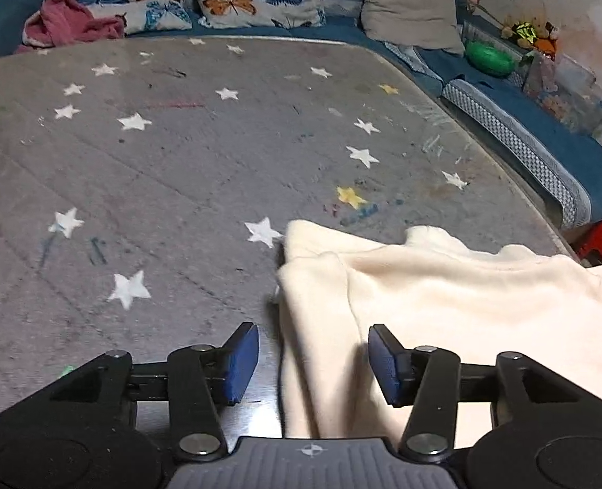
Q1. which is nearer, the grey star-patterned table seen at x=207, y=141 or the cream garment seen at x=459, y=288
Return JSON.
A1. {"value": "cream garment"}

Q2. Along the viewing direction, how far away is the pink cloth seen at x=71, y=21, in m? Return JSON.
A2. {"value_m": 1.011}

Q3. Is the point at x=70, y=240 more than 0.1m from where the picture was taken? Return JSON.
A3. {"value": true}

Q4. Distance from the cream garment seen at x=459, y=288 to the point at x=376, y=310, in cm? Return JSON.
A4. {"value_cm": 5.8}

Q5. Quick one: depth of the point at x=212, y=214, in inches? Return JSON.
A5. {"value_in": 9.6}

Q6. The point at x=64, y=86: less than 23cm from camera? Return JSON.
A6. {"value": false}

